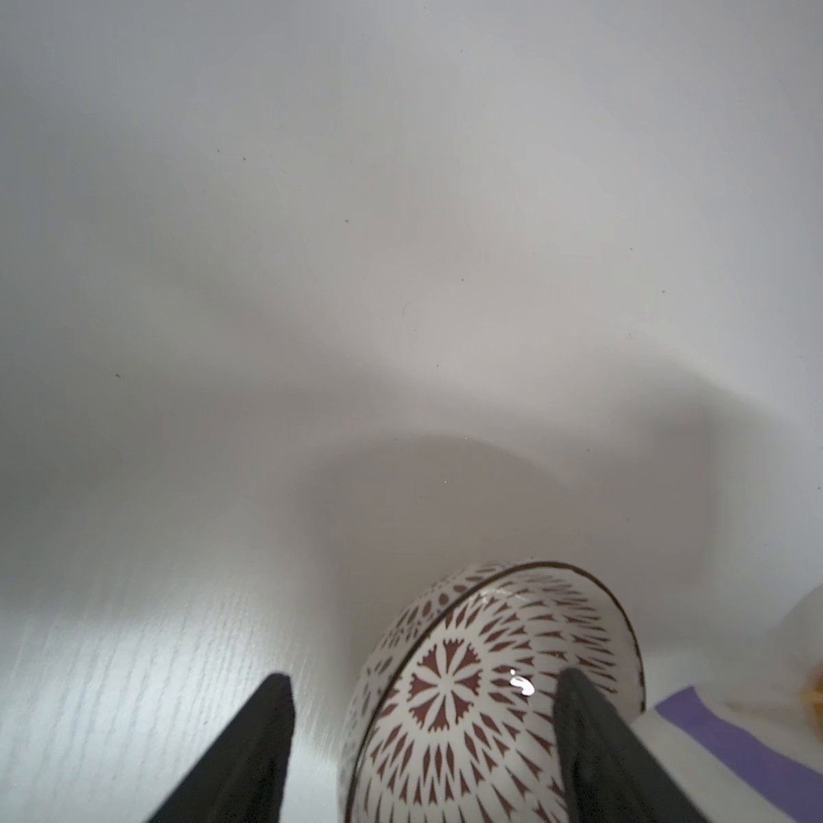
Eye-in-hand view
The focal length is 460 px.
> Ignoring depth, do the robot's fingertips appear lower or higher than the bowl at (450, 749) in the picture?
Higher
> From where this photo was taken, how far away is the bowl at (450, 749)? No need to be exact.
~16 cm
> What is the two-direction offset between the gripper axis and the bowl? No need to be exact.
Right by 1 cm, down by 9 cm
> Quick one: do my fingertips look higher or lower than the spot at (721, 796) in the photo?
Higher
